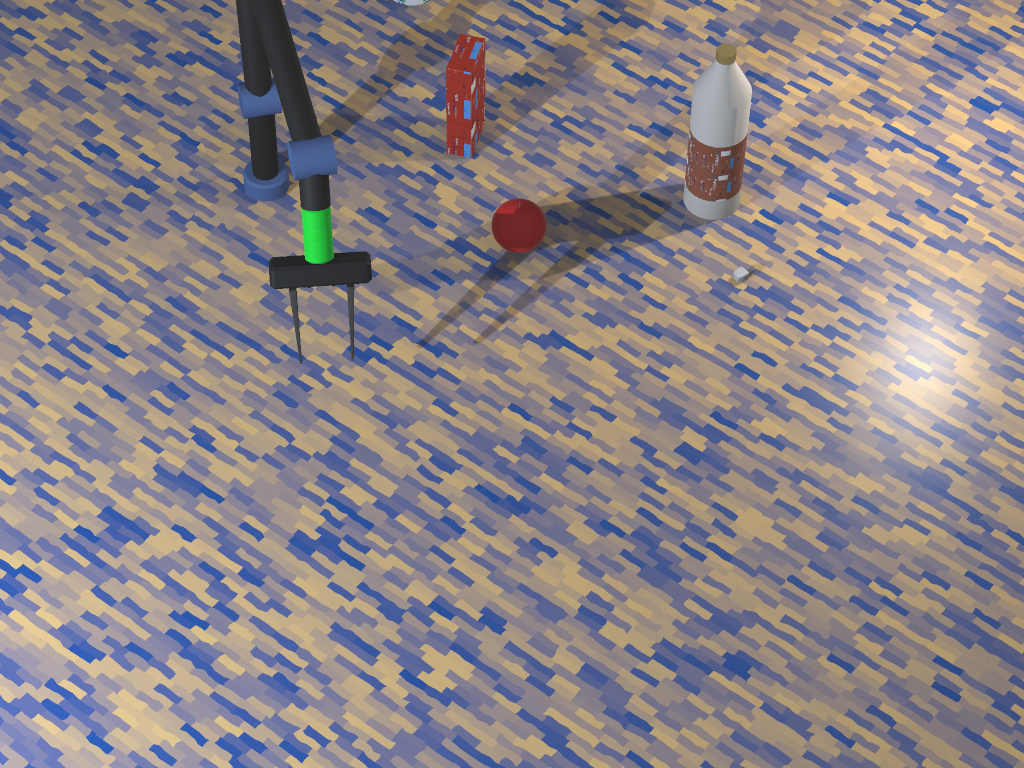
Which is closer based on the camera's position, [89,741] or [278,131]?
[89,741]

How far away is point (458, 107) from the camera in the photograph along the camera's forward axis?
4.11m

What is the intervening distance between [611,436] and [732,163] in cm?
49.5

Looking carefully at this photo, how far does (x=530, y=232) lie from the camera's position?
13.114 feet

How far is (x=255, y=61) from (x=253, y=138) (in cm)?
15.2

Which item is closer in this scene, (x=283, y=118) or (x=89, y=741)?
(x=89, y=741)

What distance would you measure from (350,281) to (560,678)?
2.029ft

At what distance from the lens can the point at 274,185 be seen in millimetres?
4090

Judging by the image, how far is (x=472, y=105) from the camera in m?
4.10

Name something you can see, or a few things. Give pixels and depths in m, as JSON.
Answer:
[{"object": "bottle", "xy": [717, 137], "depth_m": 3.968}]

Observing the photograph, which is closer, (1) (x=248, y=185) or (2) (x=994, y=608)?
(2) (x=994, y=608)

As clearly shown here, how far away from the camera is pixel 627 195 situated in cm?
413.3

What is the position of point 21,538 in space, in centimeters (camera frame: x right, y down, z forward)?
(-68.1, 21.4, 368.0)

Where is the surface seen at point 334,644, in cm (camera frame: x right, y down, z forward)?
(-23.9, 35.1, 357.1)

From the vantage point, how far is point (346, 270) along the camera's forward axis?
11.975 feet

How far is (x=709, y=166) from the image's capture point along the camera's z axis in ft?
13.18

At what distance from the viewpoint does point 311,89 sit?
4.28 meters

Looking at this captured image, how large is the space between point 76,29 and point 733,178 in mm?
1136
